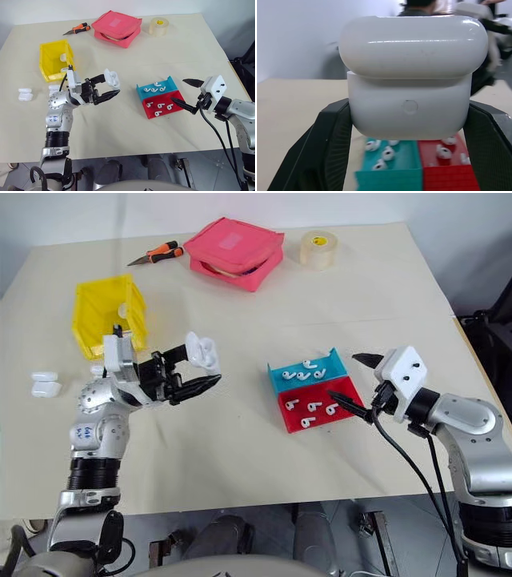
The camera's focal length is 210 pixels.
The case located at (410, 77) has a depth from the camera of 7.9cm.
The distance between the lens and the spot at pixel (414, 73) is 7.6cm.
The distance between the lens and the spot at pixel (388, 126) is 8.8cm.
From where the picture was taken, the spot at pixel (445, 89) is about 8.1cm away.
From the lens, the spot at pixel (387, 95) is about 8.3cm away.
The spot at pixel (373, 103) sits 8.5cm from the camera.
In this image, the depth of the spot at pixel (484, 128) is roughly 7.5cm.
